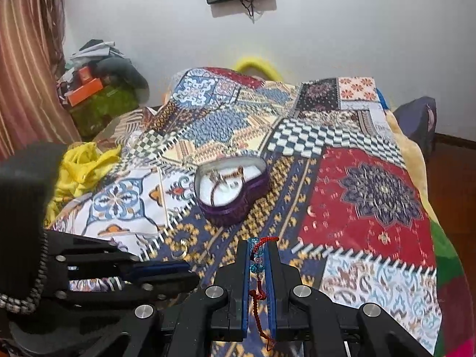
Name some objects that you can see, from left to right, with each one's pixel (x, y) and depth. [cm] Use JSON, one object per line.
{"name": "orange box", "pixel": [77, 96], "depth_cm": 112.0}
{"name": "yellow cloth", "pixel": [82, 167], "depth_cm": 56.6}
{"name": "orange box", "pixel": [85, 74], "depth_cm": 108.3}
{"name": "brown bracelet", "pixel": [219, 179], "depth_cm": 29.3}
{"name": "purple heart-shaped box", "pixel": [235, 212], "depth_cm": 24.8}
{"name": "yellow cloth", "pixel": [412, 154], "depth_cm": 39.1}
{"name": "dark backpack", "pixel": [416, 118], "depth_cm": 99.4}

